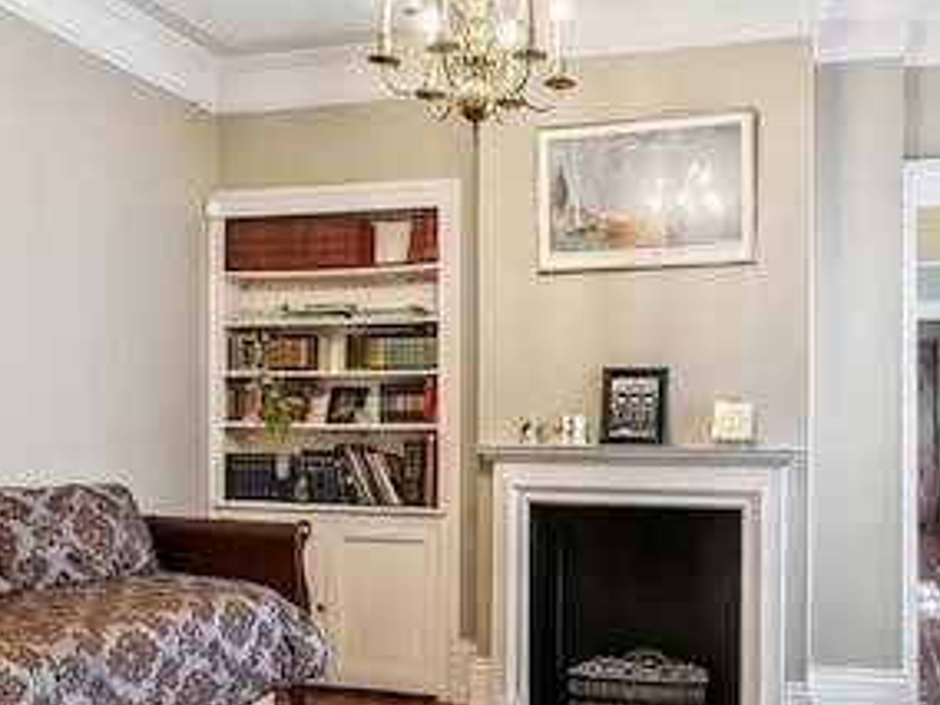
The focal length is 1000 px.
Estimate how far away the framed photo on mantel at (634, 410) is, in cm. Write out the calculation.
Edges: (634, 367), (634, 444)
Physical size ≈ 30.4 cm
Size in pixels = 444 − 367 = 77 px
Distance = focal length × physical size / size in pixels = 1000 × 30.4 / 77 = 394.8 cm
